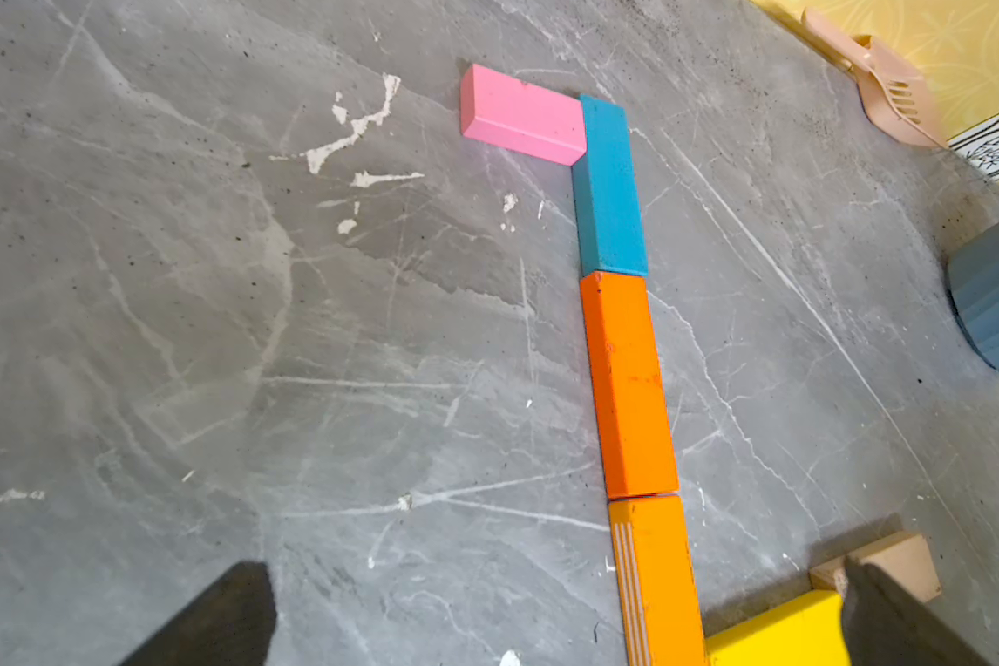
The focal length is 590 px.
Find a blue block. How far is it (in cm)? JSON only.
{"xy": [602, 174], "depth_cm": 28.4}
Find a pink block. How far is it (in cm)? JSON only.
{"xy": [515, 116], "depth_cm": 26.4}
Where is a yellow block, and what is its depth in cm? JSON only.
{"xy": [777, 657], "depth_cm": 24.0}
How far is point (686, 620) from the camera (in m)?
0.224
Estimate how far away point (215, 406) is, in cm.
17.6
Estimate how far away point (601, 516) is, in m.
0.234
